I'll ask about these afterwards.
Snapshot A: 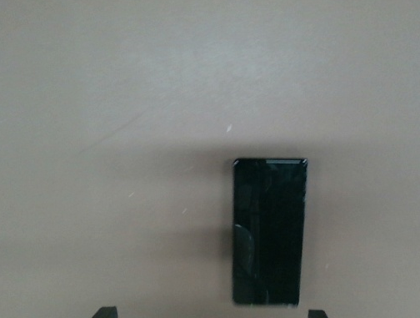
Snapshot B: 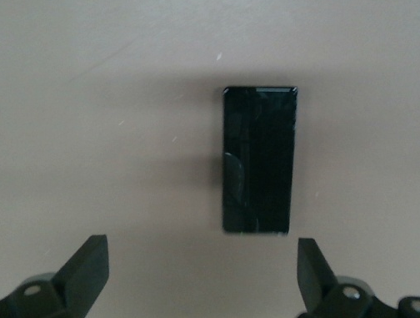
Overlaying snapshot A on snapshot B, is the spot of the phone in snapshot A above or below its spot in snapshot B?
below
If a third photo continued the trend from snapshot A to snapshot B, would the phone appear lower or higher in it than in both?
higher
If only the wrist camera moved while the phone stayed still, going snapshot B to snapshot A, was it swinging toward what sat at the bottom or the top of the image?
the top
